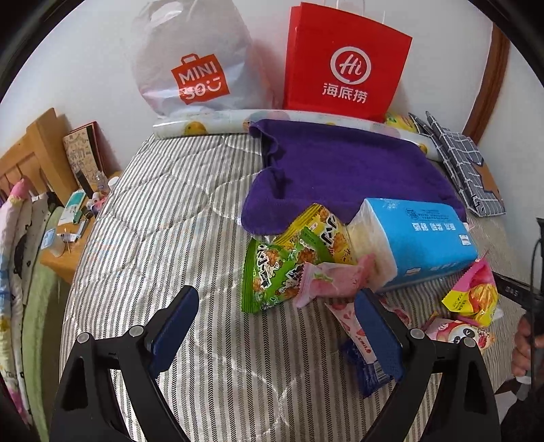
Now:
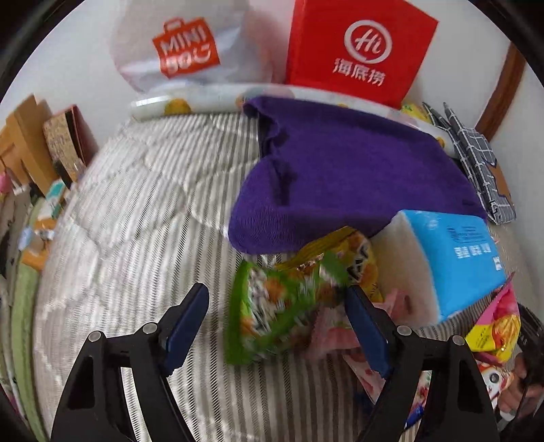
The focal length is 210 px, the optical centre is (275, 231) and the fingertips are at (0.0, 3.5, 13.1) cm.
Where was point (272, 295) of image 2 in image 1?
[271, 260]
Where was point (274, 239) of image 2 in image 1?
[274, 223]
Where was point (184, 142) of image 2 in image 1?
[203, 157]
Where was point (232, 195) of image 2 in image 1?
[243, 196]
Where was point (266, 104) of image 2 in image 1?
[267, 126]
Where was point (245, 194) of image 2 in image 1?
[253, 194]
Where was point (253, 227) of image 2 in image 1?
[259, 215]
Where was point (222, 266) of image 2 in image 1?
[237, 244]
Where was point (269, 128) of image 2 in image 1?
[270, 145]
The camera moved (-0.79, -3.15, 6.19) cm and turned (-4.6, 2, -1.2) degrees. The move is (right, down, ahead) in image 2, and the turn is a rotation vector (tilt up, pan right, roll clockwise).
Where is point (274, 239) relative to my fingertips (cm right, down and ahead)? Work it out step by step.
Same point in image 1: (274, 223)
Lens distortion: small
Corrected for the turn = (274, 223) rotated by (4.6, -2, 1.2) degrees = (267, 206)
Parallax in y = 206 - 239 = -33 px
Pixels from centre = 206 - 231 = -25 px
Depth = (focal length * move down - pixels from centre * move ahead) / parallax = (210 * (-3.15) - (-25) * 6.19) / (-33) = (-661.5 - (-154.75)) / (-33) = -506.75 / (-33) = 15.4 cm
Right of the camera = (x - centre x) * depth / focal length = (274 - 275) * 15.4 / 210 = -0.1 cm
Down from the camera = (y - centre y) * depth / focal length = (239 - 231) * 15.4 / 210 = 0.6 cm
From the fingertips = (right, down, depth) - fingertips = (-0.1, 0.6, 15.4) - (0.0, 3.5, 13.1) = (-0.1, -2.9, 2.3) cm
If I closed now, would that point be between the fingertips? no
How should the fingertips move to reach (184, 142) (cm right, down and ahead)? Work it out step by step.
Same point in image 1: (203, 157)
Lens distortion: too large to triangulate
Depth ~ 22.9 cm
Right of the camera ~ -11.5 cm
Down from the camera ~ -11.2 cm
From the fingertips = (right, down, depth) - fingertips = (-11.5, -11.2, 22.9) - (0.0, 3.5, 13.1) = (-11.5, -14.7, 9.8) cm
If I closed now, would that point be between the fingertips? no
